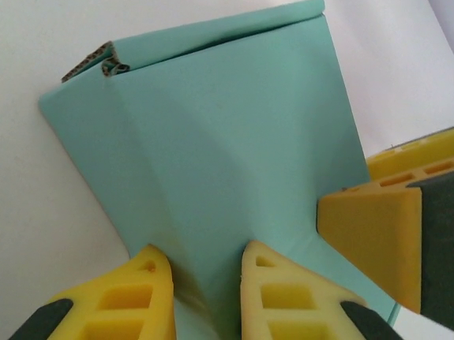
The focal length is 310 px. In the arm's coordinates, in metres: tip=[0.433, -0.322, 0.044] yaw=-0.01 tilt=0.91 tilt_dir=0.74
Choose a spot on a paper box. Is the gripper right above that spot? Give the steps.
Paper box: pixel (229, 143)
Where the gripper would land: (208, 265)
Offset right in the image ≈ -0.001 m
Offset up in the image ≈ 0.036 m
Image right, in the arm's axes = (cos(yaw), sin(yaw)) = (cos(-0.01), sin(-0.01)) = (1.000, -0.010)
Image up, in the arm's axes = (-sin(yaw), cos(yaw)) = (0.010, 1.000)
Move = offset right × image right + offset up × image up = -0.001 × (1.000, -0.010) + 0.036 × (0.010, 1.000) = (-0.001, 0.036) m
Target = tip + move = (0.433, -0.322) + (-0.001, 0.036) = (0.432, -0.286) m
Length of the move = √((-0.001)² + 0.036²) = 0.036 m
Lined up (within 0.02 m)? 0.036 ≥ 0.02, so no
